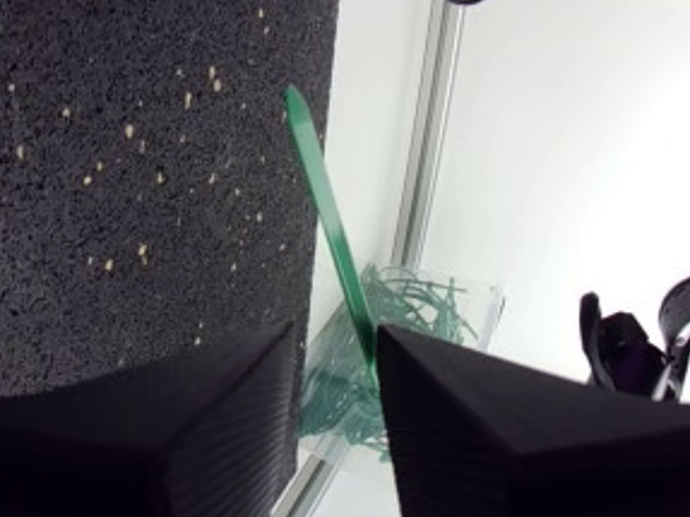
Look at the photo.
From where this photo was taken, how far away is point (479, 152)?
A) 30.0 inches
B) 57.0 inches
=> A
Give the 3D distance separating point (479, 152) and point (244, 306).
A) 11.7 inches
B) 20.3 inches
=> B
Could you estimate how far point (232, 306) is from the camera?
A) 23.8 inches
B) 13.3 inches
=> B
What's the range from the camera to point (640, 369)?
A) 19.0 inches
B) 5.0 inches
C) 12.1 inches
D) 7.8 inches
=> C
